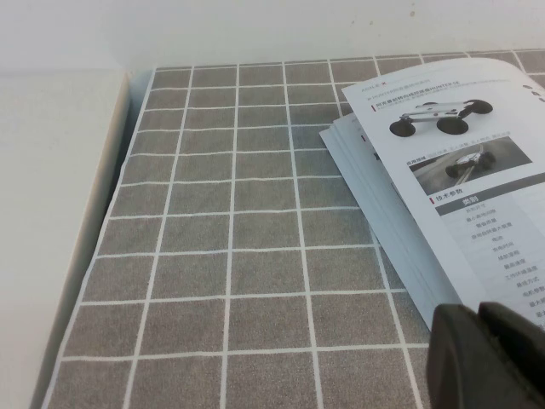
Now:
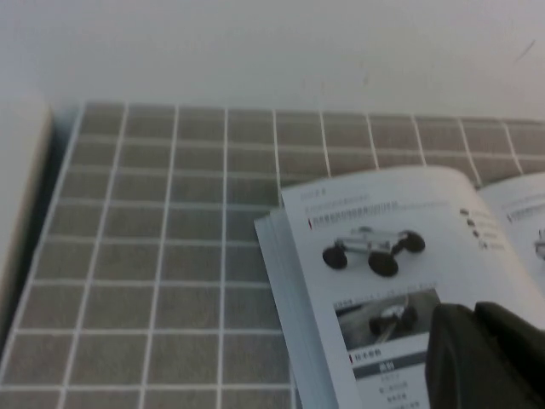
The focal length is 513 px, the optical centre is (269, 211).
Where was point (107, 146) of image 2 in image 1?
[177, 95]
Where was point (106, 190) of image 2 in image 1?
[180, 123]
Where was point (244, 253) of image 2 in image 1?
[312, 155]
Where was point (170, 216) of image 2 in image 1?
[240, 136]
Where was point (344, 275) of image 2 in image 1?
[414, 139]
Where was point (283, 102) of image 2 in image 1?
[336, 45]
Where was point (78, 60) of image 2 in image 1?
[148, 20]
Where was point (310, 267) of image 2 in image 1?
[380, 143]
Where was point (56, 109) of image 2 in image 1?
[130, 76]
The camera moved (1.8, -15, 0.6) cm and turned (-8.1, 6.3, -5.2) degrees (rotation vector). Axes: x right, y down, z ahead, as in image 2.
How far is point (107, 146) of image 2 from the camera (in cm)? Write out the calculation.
Match in image 1: (177, 95)
Lens distortion: small
Without the rotation = (177, 95) rotated by (8.1, -6.3, 5.2) degrees = (127, 0)
Parallax in y = 0 - 146 = -146 px
Pixels from centre = 0 - 211 = -211 px
Depth = (focal length * move down - pixels from centre * move ahead) / parallax = (513 * (-15) - (-211) * 0.6) / (-146) = (-7695 - (-126.6)) / (-146) = -7568.4 / (-146) = 51.8 cm
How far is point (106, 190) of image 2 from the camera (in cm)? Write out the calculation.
Match in image 1: (180, 123)
Lens distortion: small
Without the rotation = (180, 123) rotated by (8.1, -6.3, 5.2) degrees = (128, 32)
Parallax in y = 32 - 190 = -158 px
Pixels from centre = 32 - 211 = -179 px
Depth = (focal length * move down - pixels from centre * move ahead) / parallax = (513 * (-15) - (-179) * 0.6) / (-158) = (-7695 - (-107.4)) / (-158) = -7587.6 / (-158) = 48.0 cm
